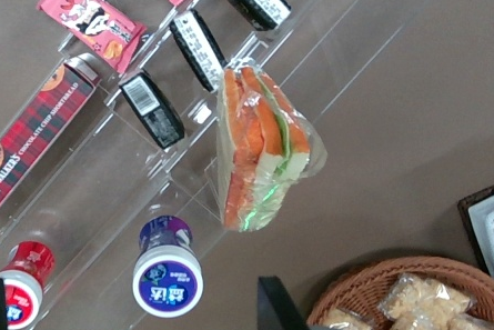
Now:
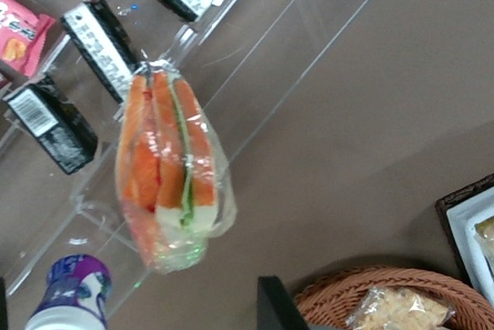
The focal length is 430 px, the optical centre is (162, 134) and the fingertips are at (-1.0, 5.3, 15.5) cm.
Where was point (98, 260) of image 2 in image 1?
[182, 221]
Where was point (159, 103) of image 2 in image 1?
[251, 88]
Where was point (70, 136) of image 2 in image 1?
[168, 116]
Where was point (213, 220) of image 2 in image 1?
[302, 169]
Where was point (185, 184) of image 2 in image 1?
[284, 138]
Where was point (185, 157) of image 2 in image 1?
[282, 121]
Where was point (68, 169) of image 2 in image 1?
[164, 144]
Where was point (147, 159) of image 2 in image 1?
[252, 122]
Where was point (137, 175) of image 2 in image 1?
[246, 132]
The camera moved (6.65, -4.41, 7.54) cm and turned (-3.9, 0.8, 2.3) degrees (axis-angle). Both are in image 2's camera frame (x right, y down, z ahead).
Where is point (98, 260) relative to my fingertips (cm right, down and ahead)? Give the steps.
Match in image 1: (182, 221)
Lens distortion: small
With the camera's turn undone = (182, 221) rotated by (3.9, -0.8, -2.3) degrees = (179, 190)
Parallax in x = 179 - 98 = 81 px
Pixels from centre = 179 - 162 = 17 px
Depth = (focal length * move right - pixels from centre * move ahead) / parallax = (430 * 6.65 - 17 * 7.54) / 81 = (2859.5 - 128.18) / 81 = 2731.32 / 81 = 33.7 cm
Right of the camera: about -5.1 cm
Down from the camera: about 10.0 cm
From the fingertips = (right, down, depth) - fingertips = (-5.1, 10.0, 33.7) - (-1.0, 5.3, 15.5) = (-4.1, 4.7, 18.2) cm
Is that point where the fingertips would close? no
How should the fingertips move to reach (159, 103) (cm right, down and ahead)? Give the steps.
Match in image 1: (251, 88)
Lens distortion: small
With the camera's turn undone = (251, 88) rotated by (3.9, -0.8, -2.3) degrees = (243, 55)
Parallax in x = 243 - 159 = 84 px
Pixels from centre = 243 - 162 = 81 px
Depth = (focal length * move right - pixels from centre * move ahead) / parallax = (430 * 6.65 - 81 * 7.54) / 84 = (2859.5 - 610.74) / 84 = 2248.76 / 84 = 26.8 cm
Right of the camera = (x - centre x) * depth / focal length = (159 - 162) * 26.8 / 430 = -0.2 cm
Down from the camera = (y - centre y) * depth / focal length = (103 - 134) * 26.8 / 430 = -1.9 cm
From the fingertips = (right, down, depth) - fingertips = (-0.2, -1.9, 26.8) - (-1.0, 5.3, 15.5) = (0.8, -7.2, 11.3) cm
Is that point where the fingertips would close? no
